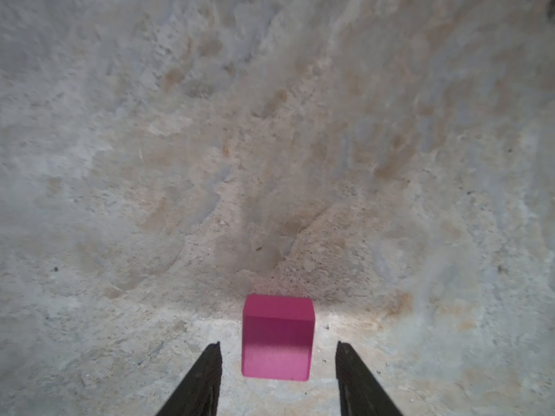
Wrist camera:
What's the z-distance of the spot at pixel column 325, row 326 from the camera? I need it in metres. The spot at pixel column 325, row 326 has a depth from the camera of 0.109 meters.
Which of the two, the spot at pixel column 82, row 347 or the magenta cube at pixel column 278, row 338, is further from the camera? Of the spot at pixel column 82, row 347 and the magenta cube at pixel column 278, row 338, the more remote from the camera is the spot at pixel column 82, row 347.
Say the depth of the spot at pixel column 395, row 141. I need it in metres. The spot at pixel column 395, row 141 is at a depth of 0.093 meters.
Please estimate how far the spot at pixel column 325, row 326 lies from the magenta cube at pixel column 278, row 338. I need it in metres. Measured point to point, the spot at pixel column 325, row 326 and the magenta cube at pixel column 278, row 338 are 0.028 meters apart.
